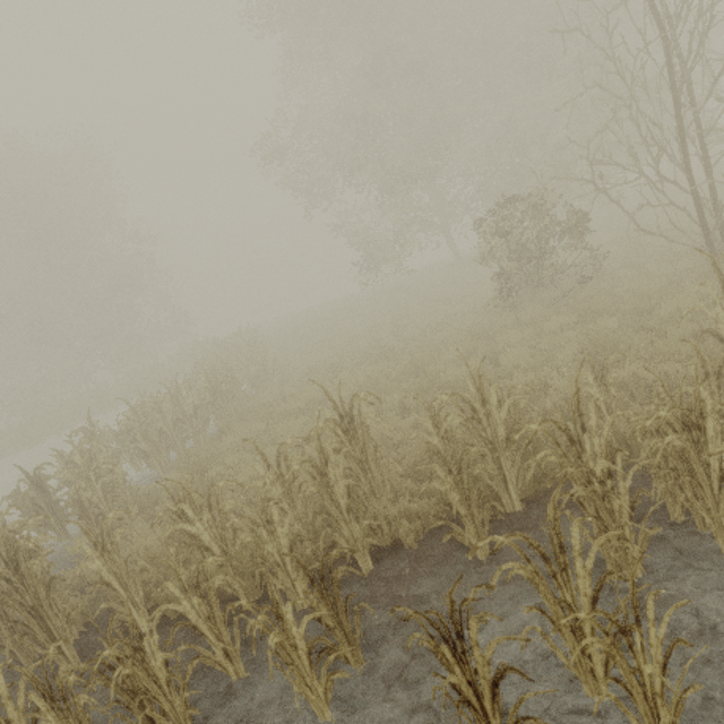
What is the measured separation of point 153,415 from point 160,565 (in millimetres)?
6382

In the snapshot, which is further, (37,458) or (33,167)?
(33,167)

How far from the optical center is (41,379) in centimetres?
3066

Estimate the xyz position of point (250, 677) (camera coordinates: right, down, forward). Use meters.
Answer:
(-1.08, 3.03, 4.74)

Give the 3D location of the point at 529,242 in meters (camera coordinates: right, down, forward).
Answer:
(4.05, -2.92, 12.61)

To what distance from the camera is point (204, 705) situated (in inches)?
181

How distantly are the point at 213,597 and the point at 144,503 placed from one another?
5.49 metres

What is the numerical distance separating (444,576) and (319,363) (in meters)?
12.6

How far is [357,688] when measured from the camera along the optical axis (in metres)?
4.22

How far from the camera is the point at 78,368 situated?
1234 inches

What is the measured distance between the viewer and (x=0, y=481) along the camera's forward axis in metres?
20.4

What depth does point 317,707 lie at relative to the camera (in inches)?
157

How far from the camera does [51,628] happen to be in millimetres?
5662

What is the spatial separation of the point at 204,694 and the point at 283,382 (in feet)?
38.1

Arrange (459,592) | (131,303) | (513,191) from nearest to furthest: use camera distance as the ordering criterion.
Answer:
(459,592), (513,191), (131,303)

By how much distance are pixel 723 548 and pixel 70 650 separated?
684 cm

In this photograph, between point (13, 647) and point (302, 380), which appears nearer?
point (13, 647)

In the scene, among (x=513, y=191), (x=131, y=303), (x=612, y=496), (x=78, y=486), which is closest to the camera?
(x=612, y=496)

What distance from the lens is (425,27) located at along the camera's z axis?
77.3 feet

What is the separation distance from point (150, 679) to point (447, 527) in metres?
3.37

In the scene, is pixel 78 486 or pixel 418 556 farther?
pixel 78 486

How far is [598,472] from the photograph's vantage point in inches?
156
